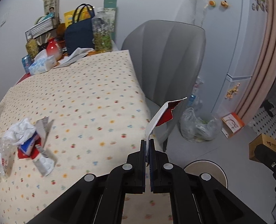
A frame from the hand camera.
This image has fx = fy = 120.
The point at x=63, y=63 sits 45.9 cm from the camera.
The grey chair at x=172, y=64 sits 52.5 cm from the camera.
The point at x=161, y=23 sits 52.6 cm from the camera.
The point at x=167, y=209 sits 11.1 cm from the camera.
The point at x=152, y=58 sits 60.5 cm from the camera.
